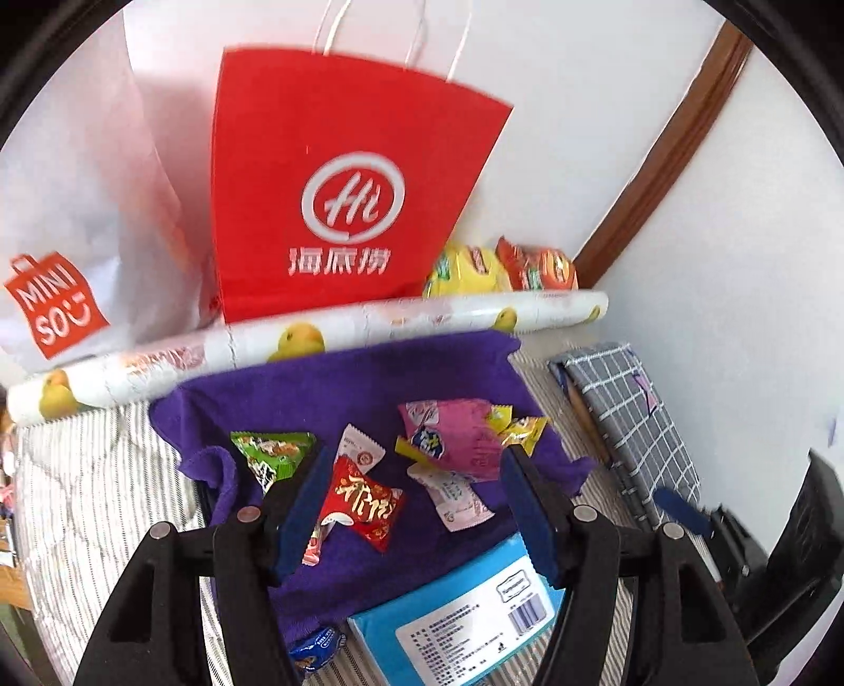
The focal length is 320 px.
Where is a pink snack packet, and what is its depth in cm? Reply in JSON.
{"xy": [452, 432], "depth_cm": 23.6}
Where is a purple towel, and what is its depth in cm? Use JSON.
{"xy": [320, 394], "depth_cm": 28.5}
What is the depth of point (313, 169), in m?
0.192
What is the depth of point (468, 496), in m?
0.259
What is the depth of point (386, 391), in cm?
31.8
